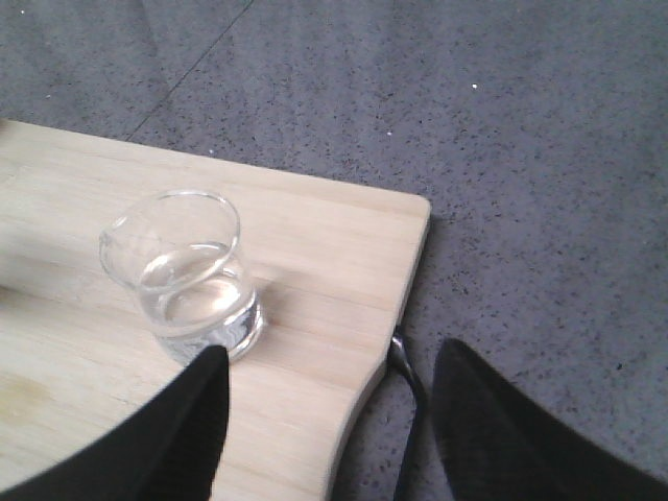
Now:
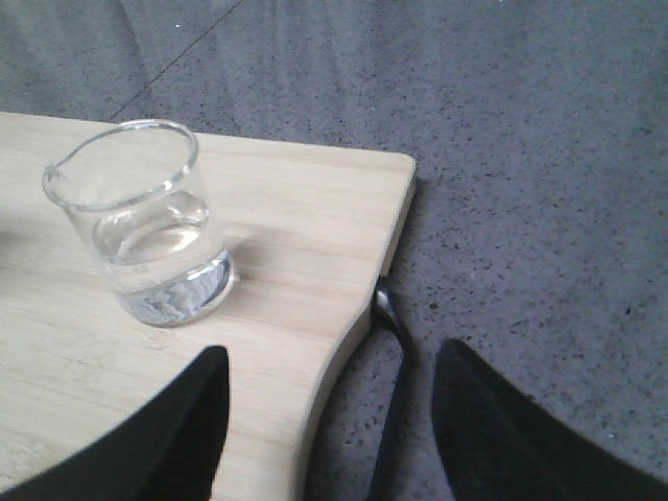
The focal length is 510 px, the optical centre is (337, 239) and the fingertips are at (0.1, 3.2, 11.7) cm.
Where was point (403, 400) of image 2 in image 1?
[415, 447]
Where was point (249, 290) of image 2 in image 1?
[277, 336]
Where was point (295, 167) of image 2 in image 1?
[317, 205]
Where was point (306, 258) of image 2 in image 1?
[328, 305]
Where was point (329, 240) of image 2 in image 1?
[349, 287]
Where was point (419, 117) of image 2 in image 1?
[433, 146]
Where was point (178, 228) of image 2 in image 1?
[217, 279]
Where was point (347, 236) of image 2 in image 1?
[365, 284]
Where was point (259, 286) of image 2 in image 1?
[285, 332]
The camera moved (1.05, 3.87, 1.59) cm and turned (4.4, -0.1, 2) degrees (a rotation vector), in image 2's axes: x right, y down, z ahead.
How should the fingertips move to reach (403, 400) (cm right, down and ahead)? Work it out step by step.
Match in image 1: (415, 447)
Lens distortion: small
Corrected for the turn = (415, 447) rotated by (-4.4, 0.1, -2) degrees = (427, 491)
Parallax in y = 491 − 400 = 91 px
Pixels from centre = 491 − 239 = 252 px
Depth = (focal length × move down − pixels from centre × move ahead) ÷ parallax = (510 × 3.87 − 252 × 1.59) ÷ 91 = (1973.7 − 400.68) ÷ 91 = 1573.02 ÷ 91 = 17.3 cm
Right of the camera = (x − centre x) × depth ÷ focal length = (403 − 337) × 17.3 ÷ 510 = 2.2 cm
Down from the camera = (y − centre y) × depth ÷ focal length = (400 − 239) × 17.3 ÷ 510 = 5.5 cm
From the fingertips = (right, down, depth) − fingertips = (2.2, 5.5, 17.3) − (0.1, 3.2, 11.7) = (2.1, 2.3, 5.6) cm
Between the fingers? no
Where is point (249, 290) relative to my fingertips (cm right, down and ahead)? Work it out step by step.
Match in image 1: (277, 336)
Lens distortion: small
Corrected for the turn = (277, 336) rotated by (-4.4, 0.1, -2) degrees = (281, 379)
Parallax in y = 379 − 290 = 89 px
Pixels from centre = 379 − 239 = 140 px
Depth = (focal length × move down − pixels from centre × move ahead) ÷ parallax = (510 × 3.87 − 140 × 1.59) ÷ 89 = (1973.7 − 222.6) ÷ 89 = 1751.1 ÷ 89 = 19.7 cm
Right of the camera = (x − centre x) × depth ÷ focal length = (249 − 337) × 19.7 ÷ 510 = -3.4 cm
Down from the camera = (y − centre y) × depth ÷ focal length = (290 − 239) × 19.7 ÷ 510 = 2.0 cm
From the fingertips = (right, down, depth) − fingertips = (-3.4, 2.0, 19.7) − (0.1, 3.2, 11.7) = (-3.5, -1.2, 8.0) cm
Between the fingers? no
